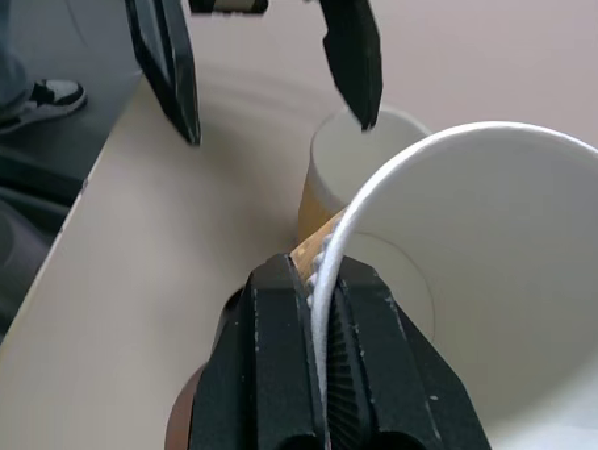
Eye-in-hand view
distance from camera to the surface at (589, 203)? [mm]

approx. 96 mm

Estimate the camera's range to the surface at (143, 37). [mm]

approx. 175 mm

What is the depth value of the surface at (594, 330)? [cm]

approx. 11.3 cm

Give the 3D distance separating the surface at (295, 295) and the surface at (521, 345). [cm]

approx. 7.7 cm

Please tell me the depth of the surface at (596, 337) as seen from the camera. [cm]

approx. 11.3 cm

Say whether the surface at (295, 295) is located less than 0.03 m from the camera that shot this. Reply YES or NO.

NO

